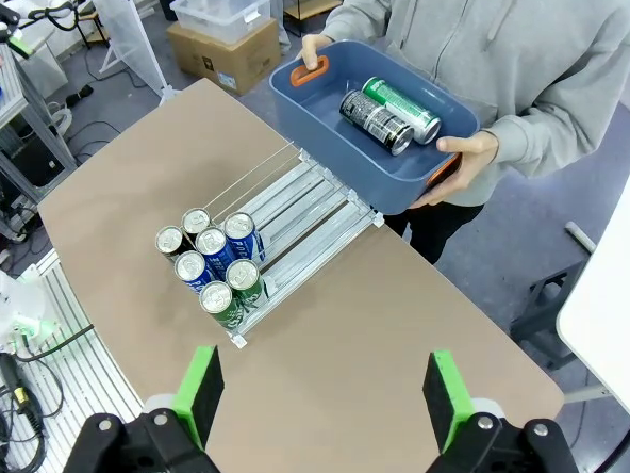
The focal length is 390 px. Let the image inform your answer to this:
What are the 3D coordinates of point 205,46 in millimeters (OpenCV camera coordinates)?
(-612, -1075, 1917)

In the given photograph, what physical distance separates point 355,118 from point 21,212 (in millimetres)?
1968

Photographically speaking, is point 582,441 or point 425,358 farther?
point 582,441

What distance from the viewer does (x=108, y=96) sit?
224.7cm

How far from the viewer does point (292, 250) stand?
0.748m

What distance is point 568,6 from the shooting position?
1.218 ft

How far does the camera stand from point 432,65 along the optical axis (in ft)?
1.964

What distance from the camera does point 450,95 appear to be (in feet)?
1.787

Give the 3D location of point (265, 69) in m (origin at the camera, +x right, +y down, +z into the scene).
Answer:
(-0.301, -1.019, 2.176)

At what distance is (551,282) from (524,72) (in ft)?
4.496

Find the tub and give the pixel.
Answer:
(329,126)

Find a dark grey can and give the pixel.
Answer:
[372,121]

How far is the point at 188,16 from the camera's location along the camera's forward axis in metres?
1.828

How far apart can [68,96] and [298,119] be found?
2486 mm

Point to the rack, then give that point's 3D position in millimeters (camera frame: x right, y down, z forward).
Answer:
[296,198], at (-39, -80, 801)

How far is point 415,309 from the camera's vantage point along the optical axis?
2.275ft

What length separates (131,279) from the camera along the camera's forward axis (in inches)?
29.05

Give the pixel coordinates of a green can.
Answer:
[403,110]

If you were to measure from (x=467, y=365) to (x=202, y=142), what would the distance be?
76.9 centimetres

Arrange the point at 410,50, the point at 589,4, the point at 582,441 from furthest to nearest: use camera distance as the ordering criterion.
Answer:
1. the point at 582,441
2. the point at 410,50
3. the point at 589,4

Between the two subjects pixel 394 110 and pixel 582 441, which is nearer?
pixel 394 110
